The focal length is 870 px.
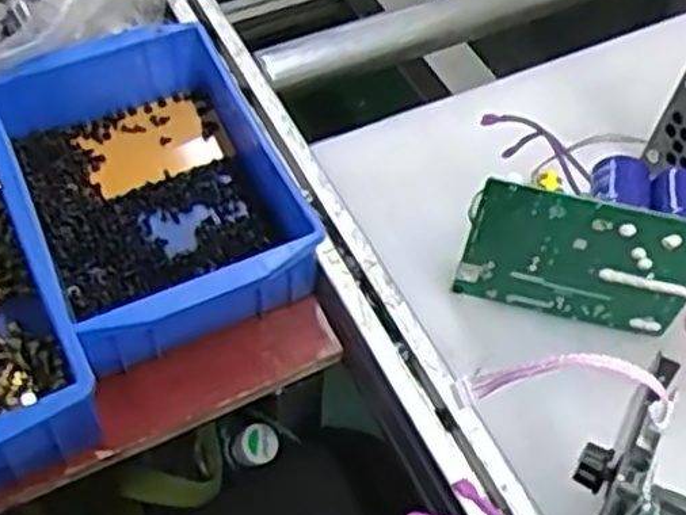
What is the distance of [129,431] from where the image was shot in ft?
1.863

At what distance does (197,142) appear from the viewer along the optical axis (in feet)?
2.619

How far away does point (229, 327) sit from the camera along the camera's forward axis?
61.2cm

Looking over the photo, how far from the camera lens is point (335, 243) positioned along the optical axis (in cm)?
62.4

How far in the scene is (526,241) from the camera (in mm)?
530

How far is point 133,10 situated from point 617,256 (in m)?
0.473

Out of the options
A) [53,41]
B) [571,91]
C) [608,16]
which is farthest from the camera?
[608,16]

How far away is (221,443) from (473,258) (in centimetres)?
28.1

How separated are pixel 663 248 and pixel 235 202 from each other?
0.321 metres

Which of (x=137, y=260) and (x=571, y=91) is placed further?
(x=571, y=91)

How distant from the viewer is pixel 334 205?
2.114 feet

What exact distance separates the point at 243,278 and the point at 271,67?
0.273 meters

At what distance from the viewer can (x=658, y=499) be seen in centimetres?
48.4

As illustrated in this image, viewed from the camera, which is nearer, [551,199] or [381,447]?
[551,199]

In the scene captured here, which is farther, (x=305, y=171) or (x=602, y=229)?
(x=305, y=171)

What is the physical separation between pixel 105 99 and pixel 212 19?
0.408 ft

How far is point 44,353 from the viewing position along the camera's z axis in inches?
23.14

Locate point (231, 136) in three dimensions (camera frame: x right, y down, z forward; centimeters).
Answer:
(-9.2, -9.9, 71.2)

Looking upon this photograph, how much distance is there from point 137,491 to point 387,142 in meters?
0.329

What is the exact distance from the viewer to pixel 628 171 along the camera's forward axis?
512mm

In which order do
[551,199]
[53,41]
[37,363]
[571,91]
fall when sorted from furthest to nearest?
[571,91] → [53,41] → [37,363] → [551,199]

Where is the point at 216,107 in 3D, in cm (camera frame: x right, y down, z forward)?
(-10.5, -12.4, 72.0)

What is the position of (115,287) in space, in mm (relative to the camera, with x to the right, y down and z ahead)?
(-162, 22, 627)
